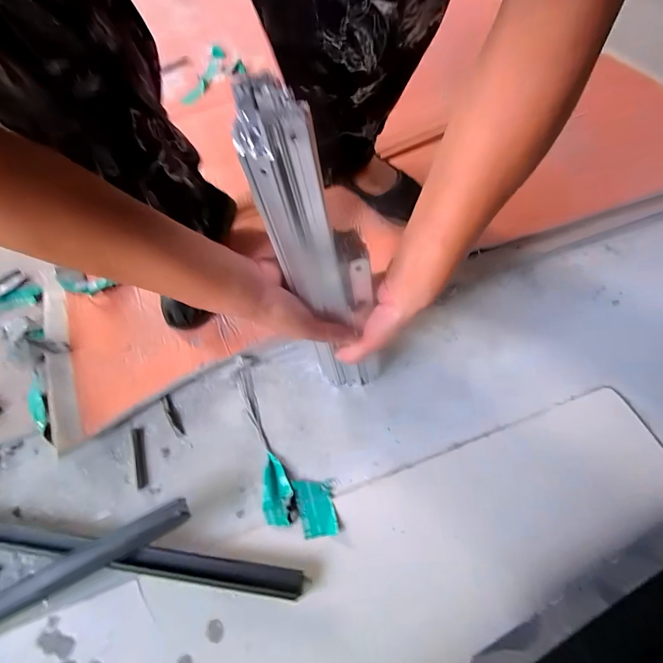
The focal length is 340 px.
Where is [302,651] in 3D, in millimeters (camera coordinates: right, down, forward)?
(-30, 322, 347)

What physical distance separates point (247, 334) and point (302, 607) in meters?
0.342

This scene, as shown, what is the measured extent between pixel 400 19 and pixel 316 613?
1.835ft

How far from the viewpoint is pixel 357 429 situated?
0.456m

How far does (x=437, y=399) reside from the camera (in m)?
0.462

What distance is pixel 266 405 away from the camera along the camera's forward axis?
0.479 metres

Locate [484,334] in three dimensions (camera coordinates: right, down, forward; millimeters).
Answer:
(226, 4, 511)

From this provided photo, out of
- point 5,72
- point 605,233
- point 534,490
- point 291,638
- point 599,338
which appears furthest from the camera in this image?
point 605,233

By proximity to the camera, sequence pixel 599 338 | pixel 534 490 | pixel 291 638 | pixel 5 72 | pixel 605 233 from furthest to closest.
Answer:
1. pixel 605 233
2. pixel 599 338
3. pixel 534 490
4. pixel 291 638
5. pixel 5 72

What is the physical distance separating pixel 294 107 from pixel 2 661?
1.952ft

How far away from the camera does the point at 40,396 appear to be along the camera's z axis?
488mm

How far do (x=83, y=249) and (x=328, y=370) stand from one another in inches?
13.00

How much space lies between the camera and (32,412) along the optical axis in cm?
47.7

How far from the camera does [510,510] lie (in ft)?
1.247

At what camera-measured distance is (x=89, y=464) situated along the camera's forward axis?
18.19 inches

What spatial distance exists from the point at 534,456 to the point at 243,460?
0.362m

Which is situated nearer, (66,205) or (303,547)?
(66,205)

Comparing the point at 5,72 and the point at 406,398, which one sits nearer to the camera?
the point at 5,72

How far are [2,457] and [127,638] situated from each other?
0.300 m

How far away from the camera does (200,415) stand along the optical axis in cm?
48.2

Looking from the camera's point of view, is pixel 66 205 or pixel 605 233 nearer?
pixel 66 205

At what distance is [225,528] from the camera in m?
0.407

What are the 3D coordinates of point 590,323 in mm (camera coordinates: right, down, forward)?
(385, -12, 513)
